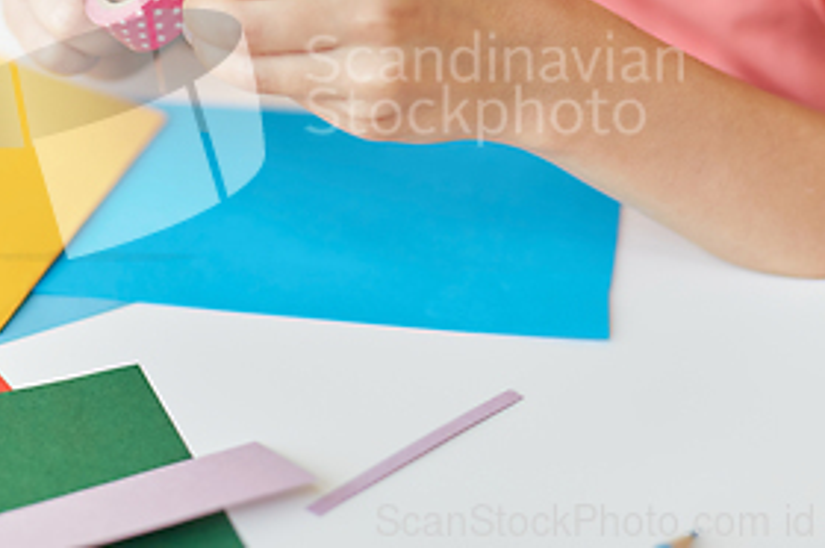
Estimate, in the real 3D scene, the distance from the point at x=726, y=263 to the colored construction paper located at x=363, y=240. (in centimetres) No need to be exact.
approximately 11 cm
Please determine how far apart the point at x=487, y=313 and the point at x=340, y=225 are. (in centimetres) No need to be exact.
approximately 6 cm
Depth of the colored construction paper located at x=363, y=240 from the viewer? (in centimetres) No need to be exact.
approximately 64 cm
